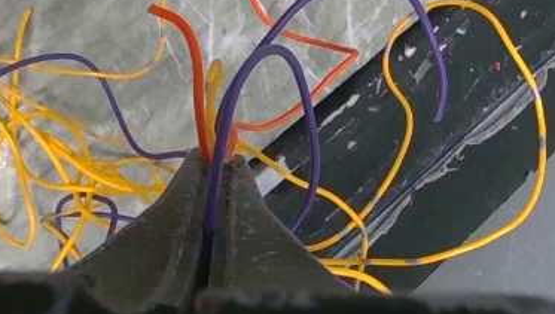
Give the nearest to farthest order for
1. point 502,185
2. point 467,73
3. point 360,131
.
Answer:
point 360,131 < point 467,73 < point 502,185

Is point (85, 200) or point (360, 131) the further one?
point (360, 131)

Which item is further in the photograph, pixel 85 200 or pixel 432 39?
pixel 432 39

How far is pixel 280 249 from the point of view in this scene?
0.091m

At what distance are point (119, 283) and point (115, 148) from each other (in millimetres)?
183

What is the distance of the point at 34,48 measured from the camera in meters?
0.225

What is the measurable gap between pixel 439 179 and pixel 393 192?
0.028 meters

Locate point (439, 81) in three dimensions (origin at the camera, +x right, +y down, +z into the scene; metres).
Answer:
(0.080, -0.038, 0.321)

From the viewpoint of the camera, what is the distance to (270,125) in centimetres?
28.2

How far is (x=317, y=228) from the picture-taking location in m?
0.314

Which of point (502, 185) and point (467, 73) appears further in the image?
point (502, 185)

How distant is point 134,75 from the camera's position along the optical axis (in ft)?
0.808

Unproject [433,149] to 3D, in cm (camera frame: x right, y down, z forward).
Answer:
(7.9, -0.5, 33.1)

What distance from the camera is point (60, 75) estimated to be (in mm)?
232

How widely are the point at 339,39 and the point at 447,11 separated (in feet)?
0.204

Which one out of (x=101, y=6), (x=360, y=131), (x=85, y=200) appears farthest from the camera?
(x=360, y=131)

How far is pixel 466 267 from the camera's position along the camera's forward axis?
37.0 centimetres

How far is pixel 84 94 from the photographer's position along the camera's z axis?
23.9 centimetres

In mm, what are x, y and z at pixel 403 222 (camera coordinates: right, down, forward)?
(63, 32, 333)

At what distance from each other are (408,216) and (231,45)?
13.5 centimetres

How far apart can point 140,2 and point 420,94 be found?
14.9cm

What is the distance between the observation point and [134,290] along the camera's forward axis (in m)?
0.074

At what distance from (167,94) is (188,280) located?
183 mm
